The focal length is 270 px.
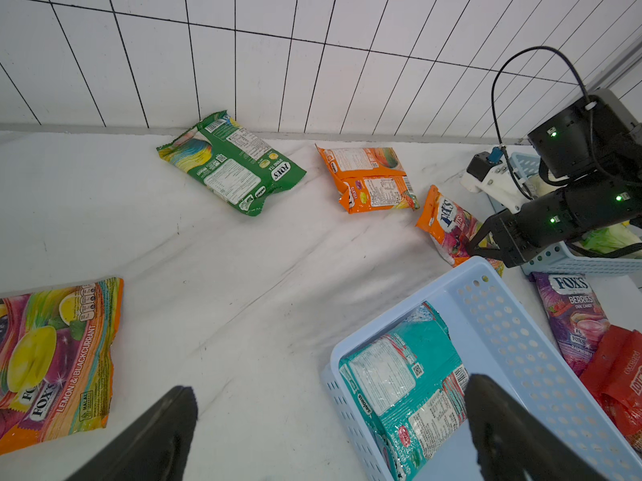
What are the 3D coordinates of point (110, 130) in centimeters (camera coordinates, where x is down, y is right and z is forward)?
(-15.5, -31.7, 40.1)

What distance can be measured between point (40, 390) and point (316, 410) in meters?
0.254

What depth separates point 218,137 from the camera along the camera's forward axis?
416 millimetres

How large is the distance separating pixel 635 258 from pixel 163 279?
79.5 cm

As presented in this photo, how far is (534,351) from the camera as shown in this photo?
13.59 inches

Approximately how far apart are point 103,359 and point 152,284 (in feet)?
0.273

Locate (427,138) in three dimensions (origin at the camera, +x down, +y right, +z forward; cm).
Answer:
(-22.0, 24.7, 63.2)

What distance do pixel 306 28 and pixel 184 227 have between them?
0.304 metres

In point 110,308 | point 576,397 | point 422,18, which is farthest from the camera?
point 422,18

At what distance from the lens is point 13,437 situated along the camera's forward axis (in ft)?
0.681

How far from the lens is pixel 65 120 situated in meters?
0.381

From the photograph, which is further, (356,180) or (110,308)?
(356,180)

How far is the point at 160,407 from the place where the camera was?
0.075 m

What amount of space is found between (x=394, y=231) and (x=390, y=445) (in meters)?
0.282

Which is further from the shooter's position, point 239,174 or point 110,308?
point 239,174

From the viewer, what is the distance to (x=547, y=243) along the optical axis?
0.319 metres

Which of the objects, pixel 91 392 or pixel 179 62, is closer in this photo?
pixel 91 392

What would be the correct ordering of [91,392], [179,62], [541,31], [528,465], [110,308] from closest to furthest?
[528,465], [91,392], [110,308], [179,62], [541,31]

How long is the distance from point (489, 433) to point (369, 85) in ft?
1.625

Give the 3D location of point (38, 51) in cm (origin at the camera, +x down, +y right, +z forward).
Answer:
(-21.0, -33.5, 31.4)

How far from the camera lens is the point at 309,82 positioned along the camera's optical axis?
437mm

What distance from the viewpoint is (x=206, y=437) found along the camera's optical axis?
10.32 inches

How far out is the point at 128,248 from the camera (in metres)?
0.322
